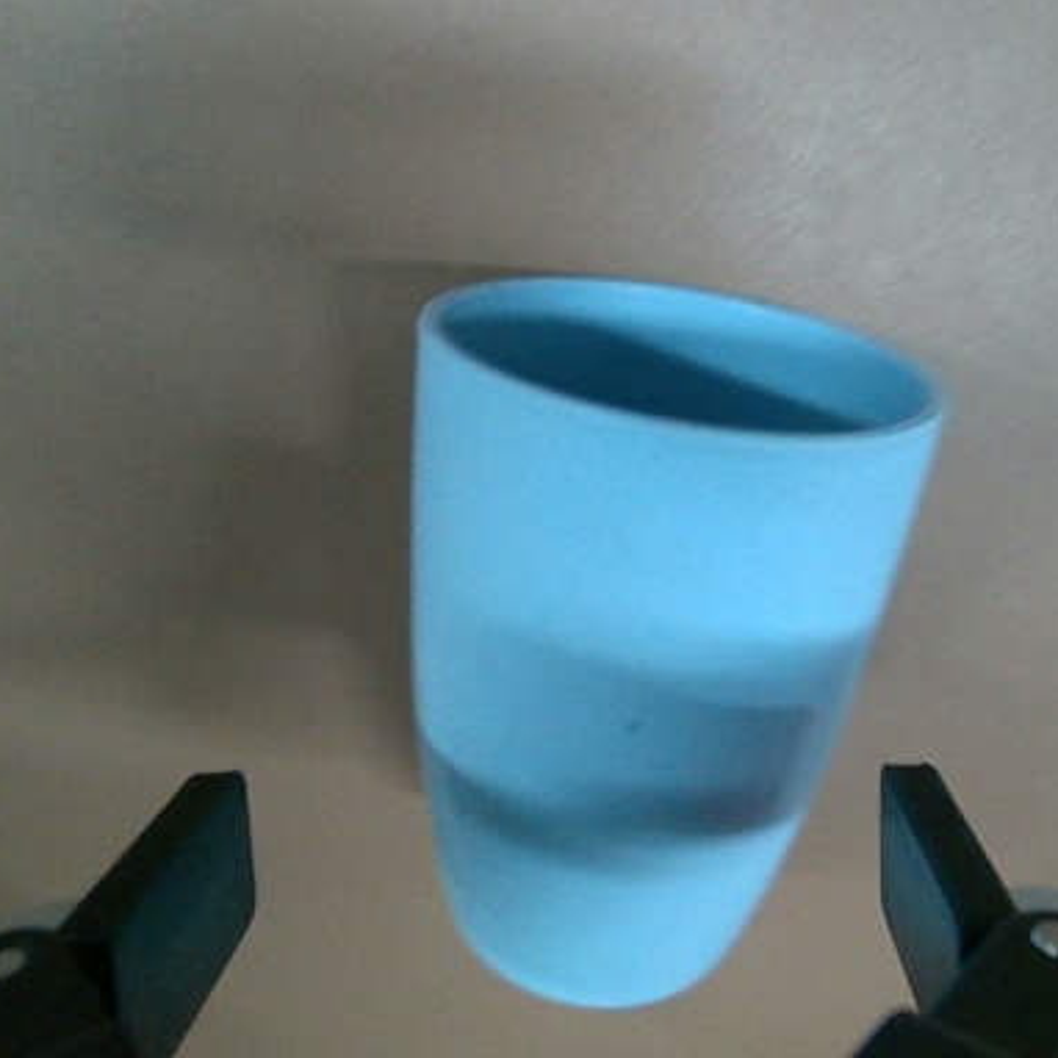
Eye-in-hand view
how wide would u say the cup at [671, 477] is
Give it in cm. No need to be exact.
7cm
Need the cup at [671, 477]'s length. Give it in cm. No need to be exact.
12cm
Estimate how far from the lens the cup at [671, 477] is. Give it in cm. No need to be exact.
14cm
